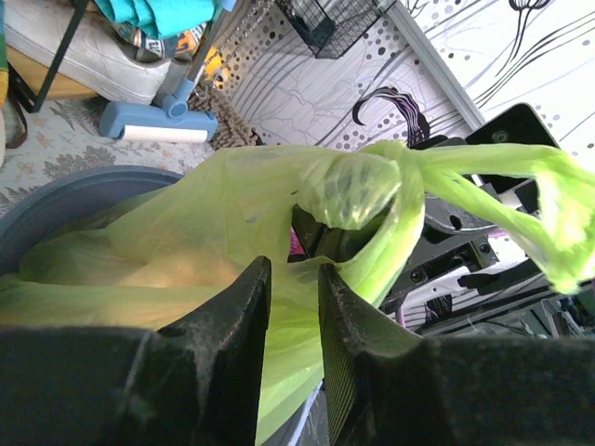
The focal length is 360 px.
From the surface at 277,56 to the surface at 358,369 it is 0.92 m.
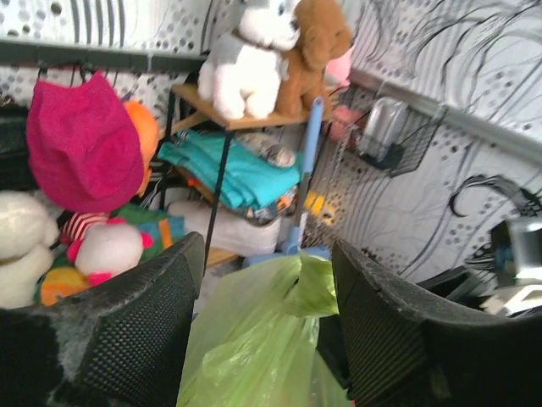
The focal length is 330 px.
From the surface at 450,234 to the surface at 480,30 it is 0.44 m.
